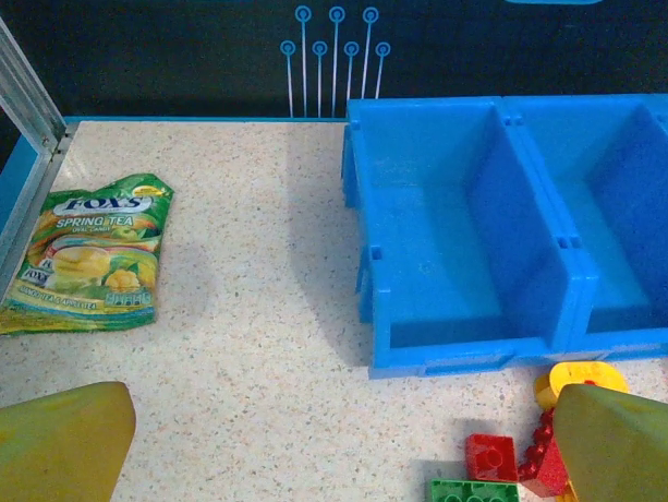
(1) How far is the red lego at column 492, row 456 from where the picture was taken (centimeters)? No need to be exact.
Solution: About 32 centimeters
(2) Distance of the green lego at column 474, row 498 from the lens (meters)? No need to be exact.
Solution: About 0.30 meters
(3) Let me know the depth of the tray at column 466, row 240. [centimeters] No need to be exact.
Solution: About 45 centimeters
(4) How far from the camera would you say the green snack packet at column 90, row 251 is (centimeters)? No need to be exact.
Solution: About 39 centimeters
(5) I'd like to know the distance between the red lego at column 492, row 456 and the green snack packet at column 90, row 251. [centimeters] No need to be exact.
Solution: About 39 centimeters
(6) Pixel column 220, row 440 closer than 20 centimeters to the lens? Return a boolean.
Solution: False
